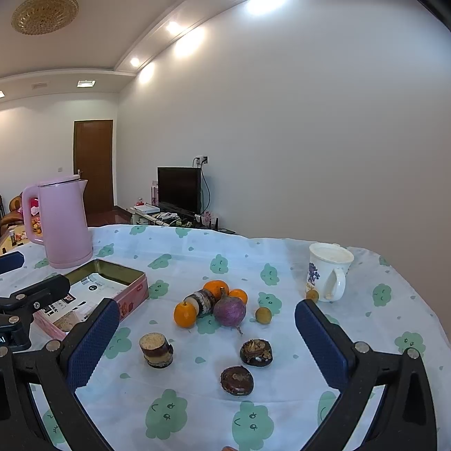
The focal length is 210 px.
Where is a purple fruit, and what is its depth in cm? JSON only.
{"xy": [229, 311], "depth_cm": 30.1}
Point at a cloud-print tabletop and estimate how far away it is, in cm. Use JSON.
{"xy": [190, 257], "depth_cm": 53.0}
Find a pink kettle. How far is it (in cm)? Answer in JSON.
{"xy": [64, 222], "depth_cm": 44.2}
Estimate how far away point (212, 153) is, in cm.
188.5
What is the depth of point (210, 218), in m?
1.89
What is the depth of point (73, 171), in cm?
357.2
